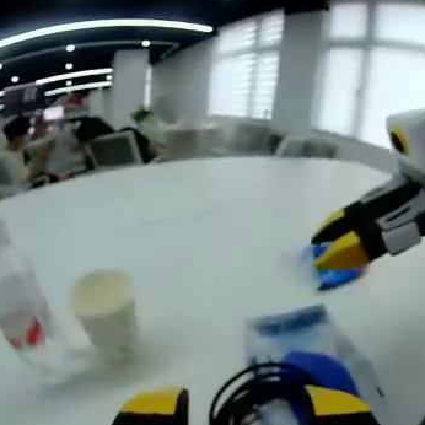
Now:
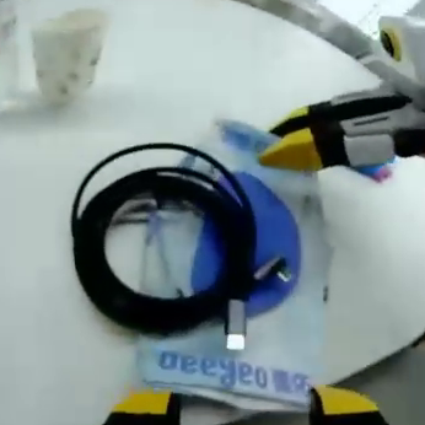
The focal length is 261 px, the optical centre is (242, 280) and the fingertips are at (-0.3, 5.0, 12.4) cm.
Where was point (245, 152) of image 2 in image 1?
[280, 336]
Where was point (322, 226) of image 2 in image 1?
[355, 352]
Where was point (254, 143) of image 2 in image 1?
[284, 324]
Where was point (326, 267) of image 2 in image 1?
[371, 375]
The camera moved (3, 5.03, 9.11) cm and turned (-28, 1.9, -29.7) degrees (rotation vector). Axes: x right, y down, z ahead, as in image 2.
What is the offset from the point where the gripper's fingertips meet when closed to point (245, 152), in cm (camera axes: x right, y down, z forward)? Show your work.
Match in image 1: (280, 336)
Lens distortion: too large to triangulate
Depth ~ 19.7 cm
Right of the camera ~ 0.2 cm
Down from the camera ~ -10.5 cm
Offset = (right, down, depth) - fingertips = (0.2, -10.5, 19.7) - (-0.3, 5.0, 12.4) = (0.5, -15.5, 7.3) cm
Between the fingers? no
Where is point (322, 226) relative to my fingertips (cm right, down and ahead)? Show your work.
Match in image 1: (355, 352)
Lens distortion: too large to triangulate
Depth ~ 20.7 cm
Right of the camera ~ 6.7 cm
Down from the camera ~ -4.5 cm
Offset = (right, down, depth) - fingertips = (6.7, -4.5, 20.7) - (-0.3, 5.0, 12.4) = (7.0, -9.5, 8.3) cm
Between the fingers? no
